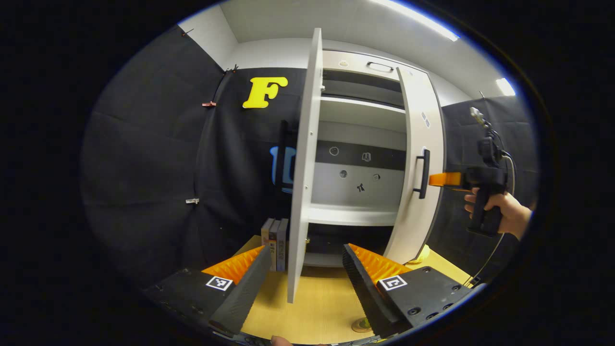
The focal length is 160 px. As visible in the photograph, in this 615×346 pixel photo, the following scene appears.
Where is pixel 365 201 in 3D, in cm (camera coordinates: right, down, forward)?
(30.4, 15.6, 74.2)

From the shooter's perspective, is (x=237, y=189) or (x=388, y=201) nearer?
(x=388, y=201)

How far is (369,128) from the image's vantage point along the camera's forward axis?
721mm

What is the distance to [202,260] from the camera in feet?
2.61

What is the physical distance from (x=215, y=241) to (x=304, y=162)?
1.15 meters

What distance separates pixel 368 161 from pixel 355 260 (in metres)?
0.70

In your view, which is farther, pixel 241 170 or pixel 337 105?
pixel 241 170

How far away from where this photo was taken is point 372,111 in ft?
1.72

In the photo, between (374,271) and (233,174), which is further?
(233,174)

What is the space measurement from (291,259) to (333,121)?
2.331ft

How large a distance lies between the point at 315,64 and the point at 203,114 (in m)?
0.95

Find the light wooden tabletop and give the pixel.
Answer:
(317, 302)

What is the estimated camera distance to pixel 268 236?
0.60 m

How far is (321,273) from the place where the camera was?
55.4 centimetres

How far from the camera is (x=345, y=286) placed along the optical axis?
459 millimetres

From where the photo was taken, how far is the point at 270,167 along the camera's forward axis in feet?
3.23

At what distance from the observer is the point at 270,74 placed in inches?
36.84

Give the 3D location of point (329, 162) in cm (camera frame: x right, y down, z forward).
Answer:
(11.2, -6.9, 74.6)

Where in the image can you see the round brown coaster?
(358, 326)
